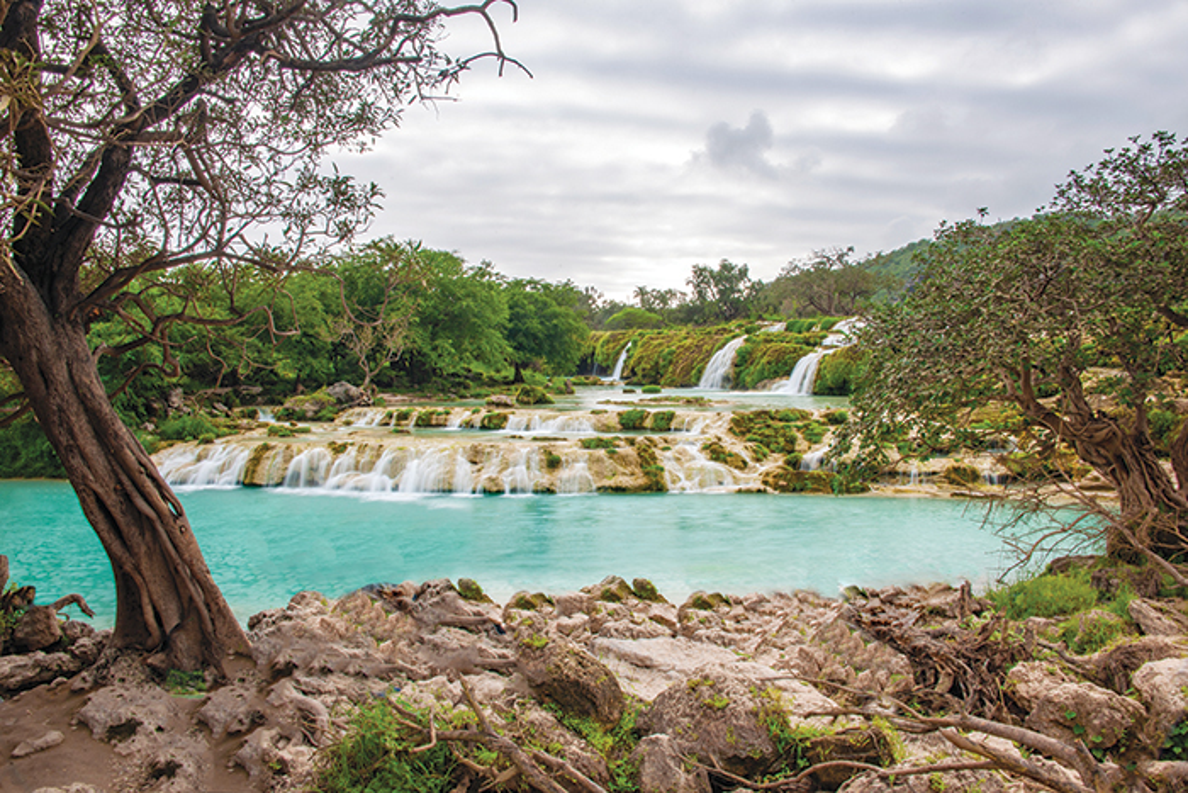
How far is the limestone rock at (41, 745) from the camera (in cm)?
334.1
